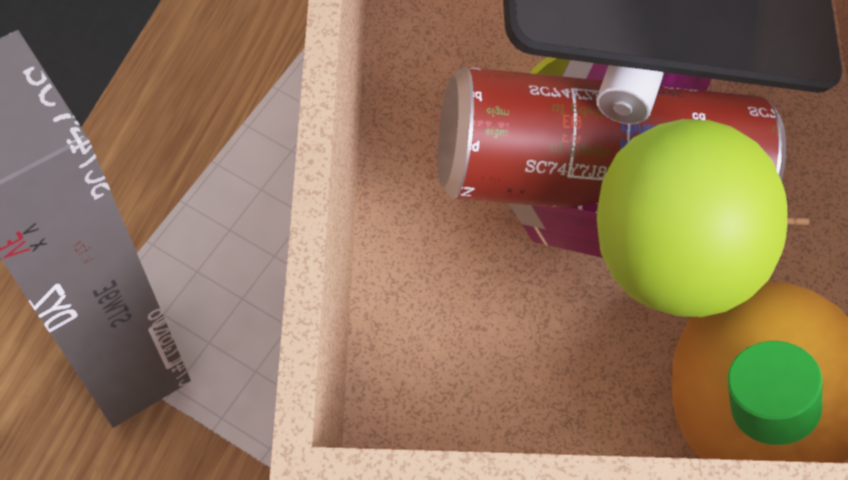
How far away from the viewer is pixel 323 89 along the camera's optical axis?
393mm

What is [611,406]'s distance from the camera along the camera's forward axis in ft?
1.718

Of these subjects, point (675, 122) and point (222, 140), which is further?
point (222, 140)

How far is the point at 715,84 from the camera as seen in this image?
59.9cm

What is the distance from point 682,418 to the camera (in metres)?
0.480

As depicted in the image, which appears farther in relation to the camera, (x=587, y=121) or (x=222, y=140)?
(x=222, y=140)

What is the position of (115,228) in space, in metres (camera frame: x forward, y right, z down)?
(0.390, -0.099, -0.004)

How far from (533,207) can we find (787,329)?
4.51 inches

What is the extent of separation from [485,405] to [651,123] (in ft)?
0.457

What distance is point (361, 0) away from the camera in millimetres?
556

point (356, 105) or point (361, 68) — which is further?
point (361, 68)

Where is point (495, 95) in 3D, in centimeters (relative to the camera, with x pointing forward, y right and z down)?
(47.1, 2.8, -5.6)

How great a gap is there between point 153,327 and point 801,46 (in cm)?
27.6

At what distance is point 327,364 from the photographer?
0.397 m

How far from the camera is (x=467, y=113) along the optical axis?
0.467 m

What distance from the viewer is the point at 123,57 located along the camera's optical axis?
4.348 ft

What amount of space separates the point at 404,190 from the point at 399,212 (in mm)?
12

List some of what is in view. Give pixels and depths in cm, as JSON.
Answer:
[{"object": "box", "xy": [76, 247], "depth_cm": 38.6}]
